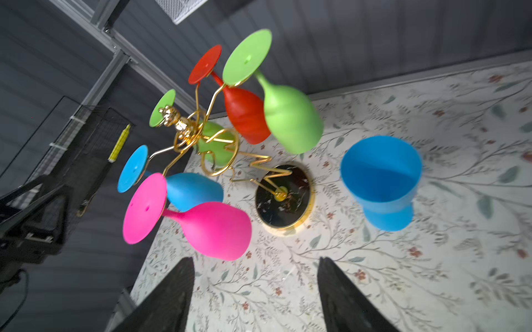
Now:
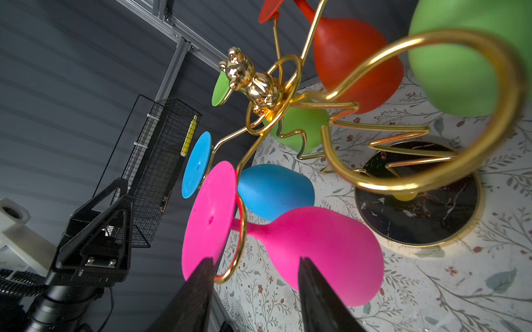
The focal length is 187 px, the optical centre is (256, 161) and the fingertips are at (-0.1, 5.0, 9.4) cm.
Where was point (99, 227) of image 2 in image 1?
[40, 208]
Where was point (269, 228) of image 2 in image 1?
[185, 214]
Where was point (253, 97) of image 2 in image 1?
[178, 130]
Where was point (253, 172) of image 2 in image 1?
[178, 177]
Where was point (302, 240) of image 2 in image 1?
[206, 222]
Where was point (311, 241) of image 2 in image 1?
[210, 222]
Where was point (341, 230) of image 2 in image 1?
[229, 215]
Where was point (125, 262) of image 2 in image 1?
[62, 238]
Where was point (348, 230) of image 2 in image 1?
[233, 216]
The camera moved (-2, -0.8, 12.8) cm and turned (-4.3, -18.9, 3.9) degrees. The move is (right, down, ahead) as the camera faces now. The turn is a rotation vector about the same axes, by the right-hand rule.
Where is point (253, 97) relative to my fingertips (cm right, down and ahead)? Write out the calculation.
Same point in image 1: (178, 130)
Lens distortion: small
With the camera's turn undone = (178, 130) rotated by (4.3, 18.9, -3.9) degrees = (241, 121)
Shift in y = 121 - 97 = 24 px
Pixels from centre = 121 - 161 = -40 px
Depth = (focal length * move down - pixels from centre * move ahead) / shift = (187 * (-0.8) - (-40) * 12.8) / 24 = (-149.6 - (-512)) / 24 = 362.4 / 24 = 15.1 cm
Right of the camera ~ -0.2 cm
Down from the camera ~ -4.9 cm
Offset = (right, down, depth) - fingertips = (-0.2, -4.9, 15.1) - (-0.1, 5.0, 9.4) = (-0.1, -9.9, 5.7) cm
Between the fingers? no
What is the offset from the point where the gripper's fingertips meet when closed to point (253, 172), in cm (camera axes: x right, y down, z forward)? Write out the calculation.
Same point in image 1: (178, 177)
Lens distortion: small
With the camera's turn undone = (178, 177) rotated by (4.3, 18.9, -3.9) degrees = (245, 165)
Shift in x = 245 - 253 = -8 px, too small to triangulate
Estimated depth ~ 26.7 cm
Right of the camera ~ -0.4 cm
Down from the camera ~ 1.4 cm
Offset = (right, down, depth) - fingertips = (-0.4, 1.4, 26.7) - (-0.1, 5.0, 9.4) = (-0.3, -3.6, 17.3) cm
Between the fingers? no
